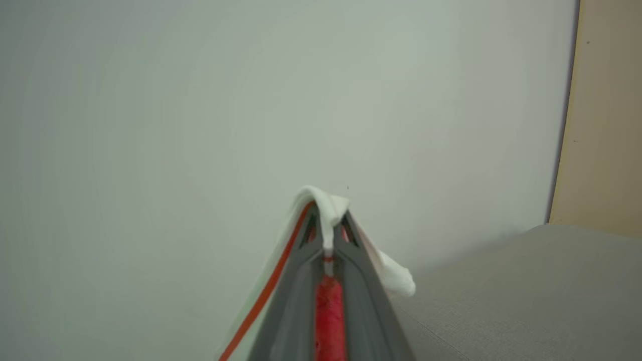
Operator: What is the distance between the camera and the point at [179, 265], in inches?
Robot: Approximately 19.4 in.
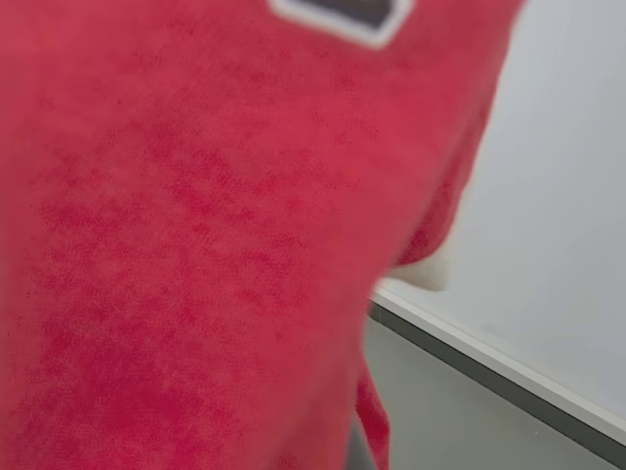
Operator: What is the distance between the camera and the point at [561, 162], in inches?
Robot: Approximately 23.1 in.
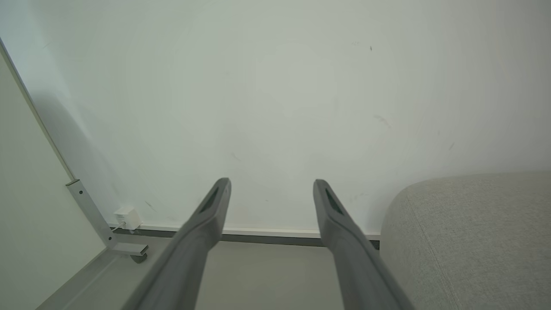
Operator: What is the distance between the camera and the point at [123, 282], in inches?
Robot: Approximately 30.3 in.
